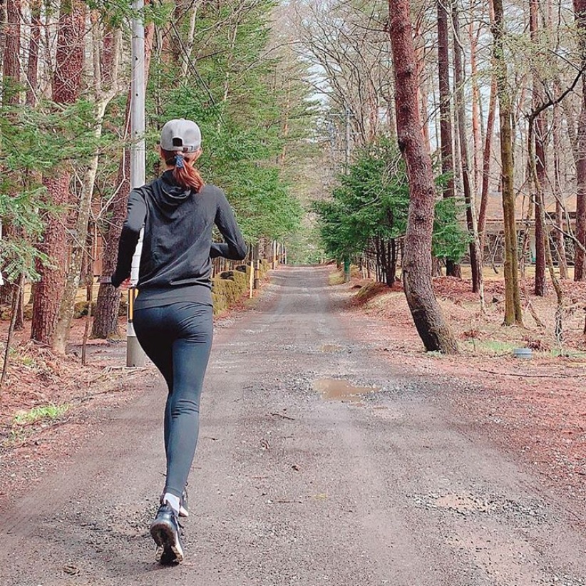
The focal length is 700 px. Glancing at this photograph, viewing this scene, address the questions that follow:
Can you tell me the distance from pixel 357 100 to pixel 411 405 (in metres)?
31.6

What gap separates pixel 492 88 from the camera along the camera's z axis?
1855 centimetres

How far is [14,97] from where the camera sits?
7.64 metres

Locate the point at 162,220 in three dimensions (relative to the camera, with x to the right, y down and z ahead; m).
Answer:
(-0.62, -0.35, 3.35)

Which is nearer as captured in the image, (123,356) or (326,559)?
(326,559)

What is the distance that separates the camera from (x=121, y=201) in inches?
639

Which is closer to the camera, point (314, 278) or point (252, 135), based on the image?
point (252, 135)

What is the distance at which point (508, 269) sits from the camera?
16.6 meters

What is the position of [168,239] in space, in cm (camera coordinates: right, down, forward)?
(-59, -25, 333)

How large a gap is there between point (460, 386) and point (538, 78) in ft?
26.2

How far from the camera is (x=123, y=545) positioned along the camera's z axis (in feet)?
10.9

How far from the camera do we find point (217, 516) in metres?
3.74

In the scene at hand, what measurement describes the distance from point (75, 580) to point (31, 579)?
0.63 feet

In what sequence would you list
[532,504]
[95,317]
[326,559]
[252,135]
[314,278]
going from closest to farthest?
[326,559] → [532,504] → [95,317] → [252,135] → [314,278]

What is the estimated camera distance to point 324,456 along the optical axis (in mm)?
4996

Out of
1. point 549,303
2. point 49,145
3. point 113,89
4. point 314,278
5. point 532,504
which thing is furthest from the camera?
point 314,278

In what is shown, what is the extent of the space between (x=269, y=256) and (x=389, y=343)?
5347 cm

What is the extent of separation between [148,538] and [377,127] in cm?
3535

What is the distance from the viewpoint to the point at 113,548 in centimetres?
328

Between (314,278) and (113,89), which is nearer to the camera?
(113,89)

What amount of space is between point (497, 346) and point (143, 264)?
11.3 meters

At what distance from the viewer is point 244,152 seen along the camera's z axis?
19.4 metres

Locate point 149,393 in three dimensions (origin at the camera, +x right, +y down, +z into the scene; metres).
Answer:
(-1.63, 1.15, 7.97)
